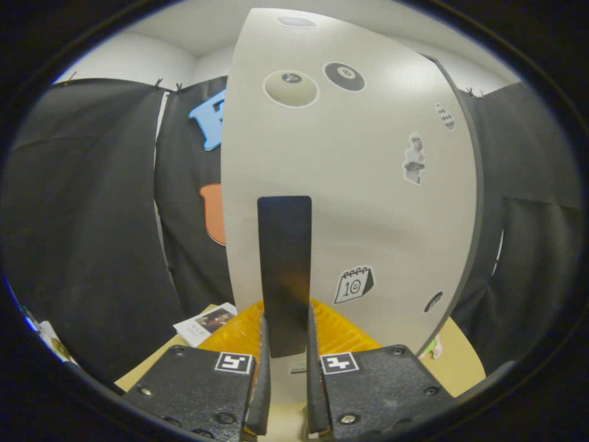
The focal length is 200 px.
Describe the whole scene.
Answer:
A robot gripper with black fingers and orange-yellow parts faces a large pale panel that has several stickers and a dark vertical strip on it. Black curtains hang around the area, with a blue shape and an orange shape visible to the left of the panel. Below, part of a light-coloured table can be seen with some printed paper on it.
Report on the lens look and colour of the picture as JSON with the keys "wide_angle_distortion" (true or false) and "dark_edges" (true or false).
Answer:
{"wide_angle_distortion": true, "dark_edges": true}
Tell me which of point (172, 261) and the printed leaflet located at (205, 323) sits nearer to the lens.
Answer:
The printed leaflet located at (205, 323)
I'd like to know the distance between the printed leaflet located at (205, 323) and point (194, 325). In m, please.
Answer:
0.020 m
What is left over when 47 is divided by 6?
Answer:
A remainder of 5
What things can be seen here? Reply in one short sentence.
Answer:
A pale panel with stickers, a black strip, gripper fingers, dark curtains, coloured shapes on a curtain, and printed paper on a table.
